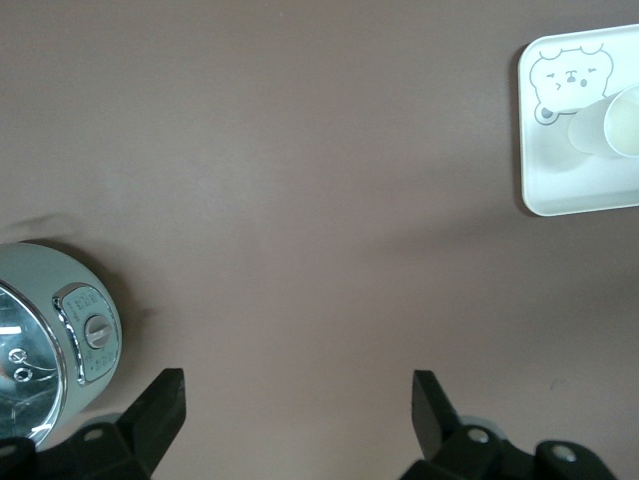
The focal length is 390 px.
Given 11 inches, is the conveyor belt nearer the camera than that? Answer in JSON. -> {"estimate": null}
What's the z-distance of the tray from the camera (inches)? Answer in JSON. -> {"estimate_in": 20.0}
What distance separates the surface at <495, 304> from the camera (inches)? Answer in JSON. -> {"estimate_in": 21.2}
So is the surface at <277, 457> further from the camera than 50 inches, would you say? Answer in JSON. -> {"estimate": false}
